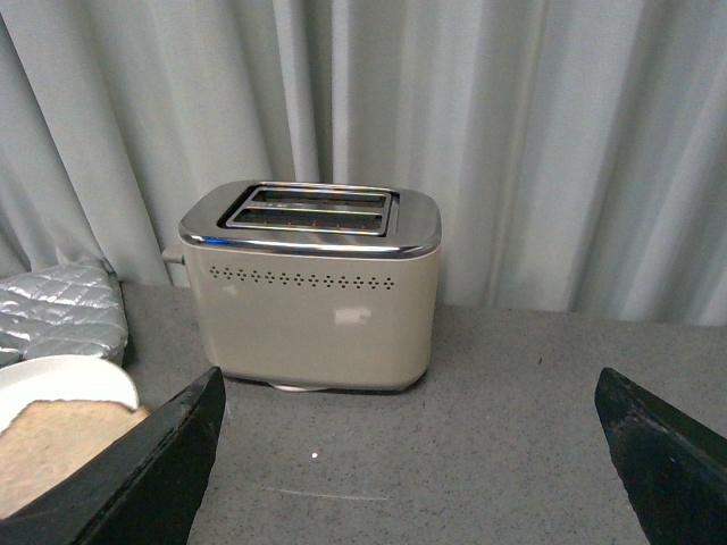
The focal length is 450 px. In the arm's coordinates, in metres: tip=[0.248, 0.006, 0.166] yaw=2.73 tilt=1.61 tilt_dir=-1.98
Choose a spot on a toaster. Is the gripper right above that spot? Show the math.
Toaster: at (312, 285)
Going straight down, the gripper lands: below the picture
Error right in the picture ≈ -0.058 m
Error up in the picture ≈ 0.279 m
Picture right, in the arm's axes = (cos(yaw), sin(yaw)) = (cos(2.73), sin(2.73)) = (-0.916, 0.400)
Picture up, in the arm's axes = (-sin(yaw), cos(yaw)) = (-0.400, -0.916)
Move = error right × picture right + error up × picture up = -0.058 × (-0.916, 0.400) + 0.279 × (-0.400, -0.916) = (-0.058, -0.279) m
Target = tip + move = (0.248, 0.006) + (-0.058, -0.279) = (0.190, -0.273) m
Distance to move = √((-0.058)² + (-0.279)²) = 0.285 m
Lined up (within 0.02 m)? 0.285 ≥ 0.02, so no
